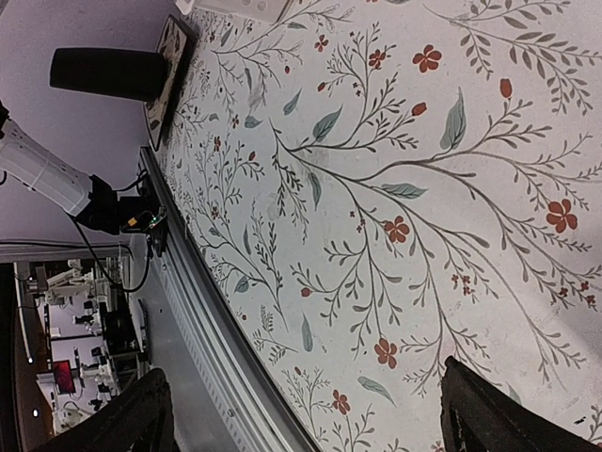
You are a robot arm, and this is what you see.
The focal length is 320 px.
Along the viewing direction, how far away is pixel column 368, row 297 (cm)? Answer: around 18.8 cm
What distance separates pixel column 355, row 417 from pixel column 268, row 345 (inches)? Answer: around 4.3 in
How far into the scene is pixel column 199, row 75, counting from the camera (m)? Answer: around 0.396 m
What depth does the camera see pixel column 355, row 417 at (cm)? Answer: around 19.5 cm
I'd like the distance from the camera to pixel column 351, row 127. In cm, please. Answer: around 19.4 cm
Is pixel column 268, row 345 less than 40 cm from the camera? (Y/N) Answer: Y
